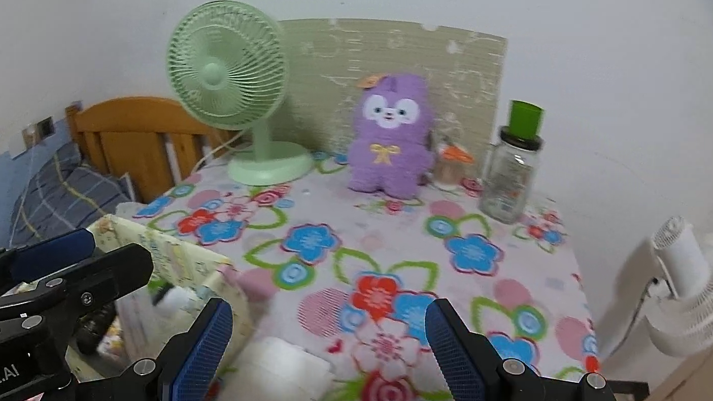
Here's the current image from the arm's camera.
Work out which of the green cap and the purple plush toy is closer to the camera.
the green cap
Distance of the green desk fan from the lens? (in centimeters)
39.0 cm
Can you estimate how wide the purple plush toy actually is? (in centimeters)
12.4 cm
